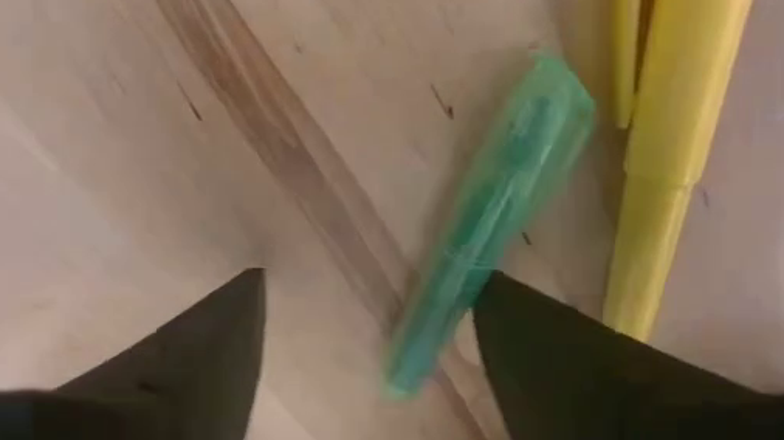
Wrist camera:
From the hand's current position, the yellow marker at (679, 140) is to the right.
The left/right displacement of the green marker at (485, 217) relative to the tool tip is 0.8 in right.
